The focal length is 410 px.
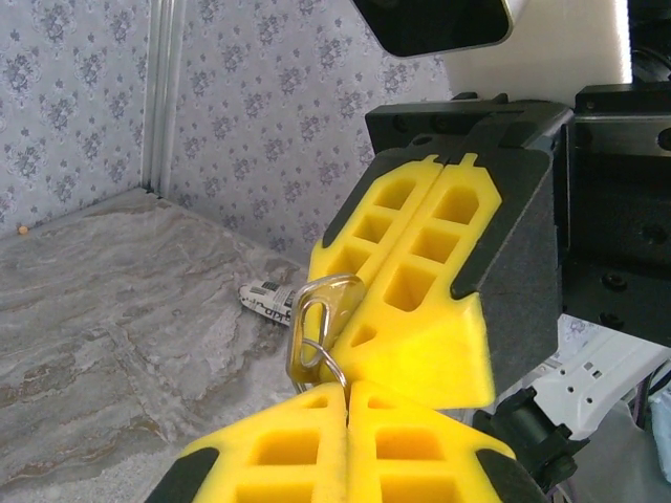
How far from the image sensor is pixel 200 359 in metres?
0.534

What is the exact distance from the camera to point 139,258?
25.89 inches

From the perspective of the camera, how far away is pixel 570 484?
0.544 m

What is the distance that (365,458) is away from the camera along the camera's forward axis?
6.1cm

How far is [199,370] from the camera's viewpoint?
520 mm

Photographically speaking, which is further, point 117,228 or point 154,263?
point 117,228

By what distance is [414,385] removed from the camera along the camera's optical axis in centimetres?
9.2

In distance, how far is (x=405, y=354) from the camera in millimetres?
87

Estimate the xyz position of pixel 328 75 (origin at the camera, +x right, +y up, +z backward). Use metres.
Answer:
(-0.020, 0.297, -0.690)

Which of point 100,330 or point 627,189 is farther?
point 100,330

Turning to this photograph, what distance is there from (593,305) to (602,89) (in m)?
0.062

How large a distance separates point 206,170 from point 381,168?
798 millimetres

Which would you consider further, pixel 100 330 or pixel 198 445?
pixel 100 330

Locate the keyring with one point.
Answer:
(318, 362)

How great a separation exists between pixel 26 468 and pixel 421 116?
469 millimetres

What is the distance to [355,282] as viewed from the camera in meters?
0.096

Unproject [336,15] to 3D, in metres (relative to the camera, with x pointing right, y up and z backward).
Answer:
(-0.007, 0.375, -0.646)

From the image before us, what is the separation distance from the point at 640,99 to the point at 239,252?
27.77 inches
